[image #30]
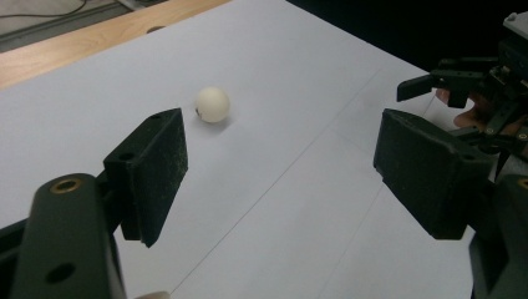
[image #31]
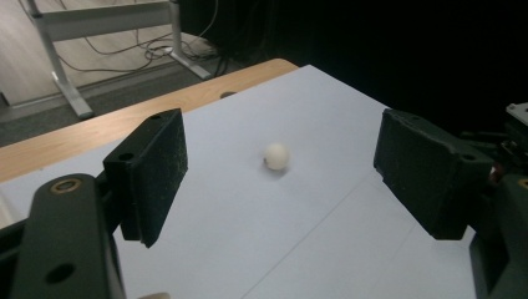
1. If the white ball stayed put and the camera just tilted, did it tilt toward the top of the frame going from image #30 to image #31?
yes
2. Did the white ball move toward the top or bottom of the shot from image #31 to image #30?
top
